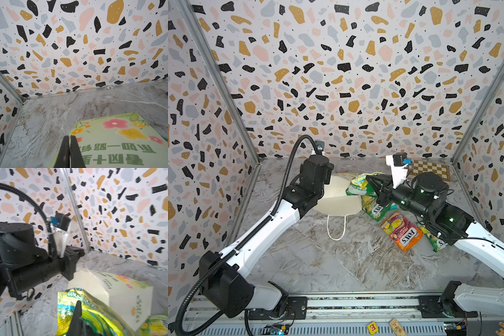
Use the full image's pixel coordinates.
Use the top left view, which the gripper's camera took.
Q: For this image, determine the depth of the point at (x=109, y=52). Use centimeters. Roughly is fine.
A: The point at (x=109, y=52) sits about 45 cm away.
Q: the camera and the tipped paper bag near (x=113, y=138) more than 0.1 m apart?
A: yes
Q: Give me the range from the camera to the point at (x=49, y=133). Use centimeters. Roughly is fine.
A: I'd say 41 cm.
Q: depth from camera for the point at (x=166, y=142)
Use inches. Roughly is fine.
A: It's 7 in away.
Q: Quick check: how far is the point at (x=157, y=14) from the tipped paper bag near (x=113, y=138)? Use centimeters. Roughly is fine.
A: About 42 cm apart.
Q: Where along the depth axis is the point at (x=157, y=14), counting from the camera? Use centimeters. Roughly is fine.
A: Somewhere near 38 cm.
